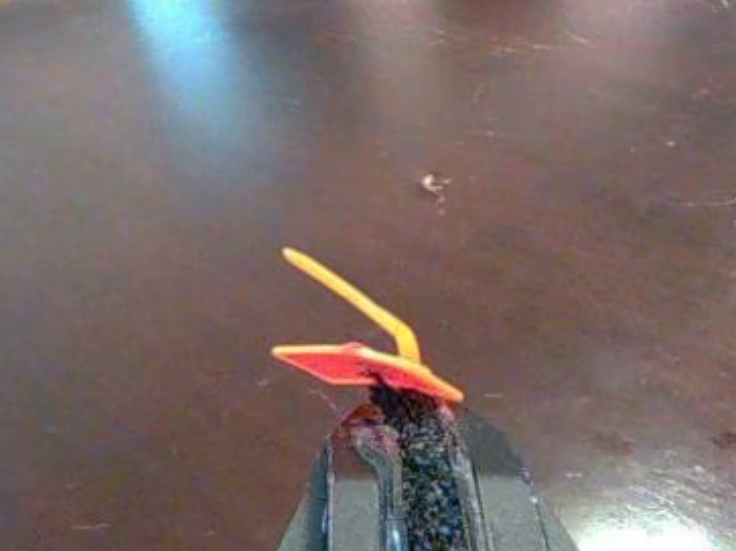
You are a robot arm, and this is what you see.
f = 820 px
Input: Depth of point 17,290 from the viewer in mm? Answer in a sentence.
Output: From the look of it, point 17,290 is 373mm from the camera.
Input: Okay, point 629,276 versus point 465,43: which one's closer to the camera? Answer in a sentence.
Output: The nearer to the camera, of point 629,276 and point 465,43, is point 629,276.
Input: Are the camera and point 426,408 more than 60mm apart? Yes or no?
Output: yes
Input: Depth estimate for point 179,114, please. [mm] Answer in a sentence.
Output: Point 179,114 has a depth from the camera of 503mm.
Input: What's the depth to point 457,306 in mm? Answer in a sentence.
Output: Seen from the camera, point 457,306 lies at a depth of 318mm.
